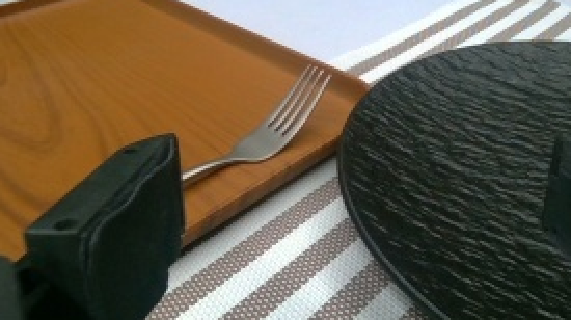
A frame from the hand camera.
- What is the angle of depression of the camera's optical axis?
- 39°
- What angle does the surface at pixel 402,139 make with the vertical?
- 76°
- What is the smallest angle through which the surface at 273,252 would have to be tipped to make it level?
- 1°
